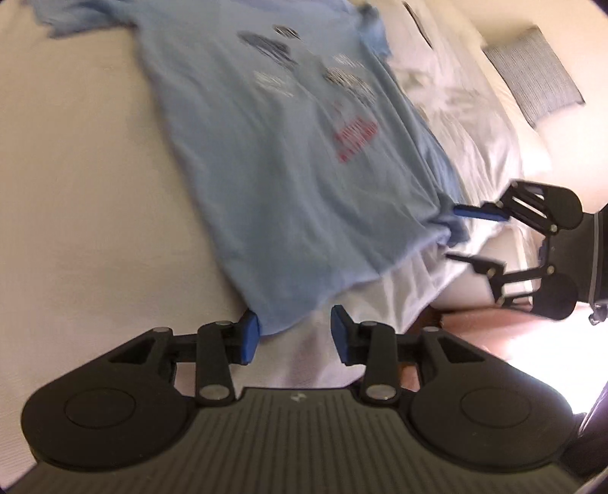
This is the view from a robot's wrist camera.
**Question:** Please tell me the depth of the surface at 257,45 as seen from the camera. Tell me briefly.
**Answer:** It's about 219 mm away.

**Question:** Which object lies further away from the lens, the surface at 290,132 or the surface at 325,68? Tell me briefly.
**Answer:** Probably the surface at 325,68.

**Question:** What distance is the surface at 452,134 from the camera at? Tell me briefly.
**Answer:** Depth: 498 mm.

